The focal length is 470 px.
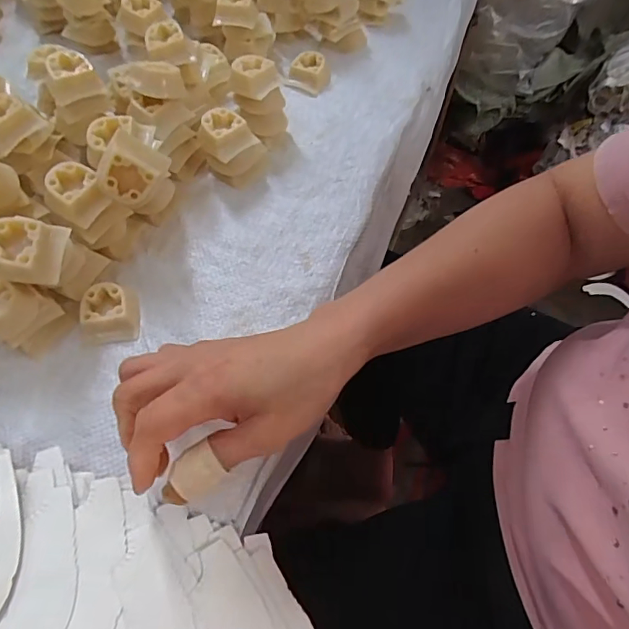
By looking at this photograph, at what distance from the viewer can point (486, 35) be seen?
110.0 centimetres

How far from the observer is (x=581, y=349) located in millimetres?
314

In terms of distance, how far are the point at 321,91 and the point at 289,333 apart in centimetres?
31.0

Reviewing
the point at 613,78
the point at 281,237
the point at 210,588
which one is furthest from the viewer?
the point at 613,78

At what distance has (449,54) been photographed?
533mm

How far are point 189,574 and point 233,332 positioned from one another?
14.9cm

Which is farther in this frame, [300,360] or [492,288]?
[492,288]

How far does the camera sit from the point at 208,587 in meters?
0.25

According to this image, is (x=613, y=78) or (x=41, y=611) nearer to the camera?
(x=41, y=611)

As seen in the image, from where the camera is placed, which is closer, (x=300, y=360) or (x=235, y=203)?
(x=300, y=360)

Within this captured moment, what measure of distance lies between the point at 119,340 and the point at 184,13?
1.271 ft

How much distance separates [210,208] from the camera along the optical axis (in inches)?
15.49

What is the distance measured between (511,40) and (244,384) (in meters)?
1.23

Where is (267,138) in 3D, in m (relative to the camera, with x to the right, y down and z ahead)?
(-0.041, -0.155, 0.418)

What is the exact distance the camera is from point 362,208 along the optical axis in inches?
15.42

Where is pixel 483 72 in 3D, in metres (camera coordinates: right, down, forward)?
(0.407, -0.583, 1.137)

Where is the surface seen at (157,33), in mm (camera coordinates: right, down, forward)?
(-127, -228, 382)

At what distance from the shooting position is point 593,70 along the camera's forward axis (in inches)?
46.24

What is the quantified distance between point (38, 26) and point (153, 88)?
289 millimetres

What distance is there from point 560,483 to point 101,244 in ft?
1.14

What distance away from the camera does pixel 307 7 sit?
47.0cm

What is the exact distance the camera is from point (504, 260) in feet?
0.93

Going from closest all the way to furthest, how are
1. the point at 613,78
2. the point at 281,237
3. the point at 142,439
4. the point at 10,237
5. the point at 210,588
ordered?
the point at 142,439 < the point at 210,588 < the point at 10,237 < the point at 281,237 < the point at 613,78
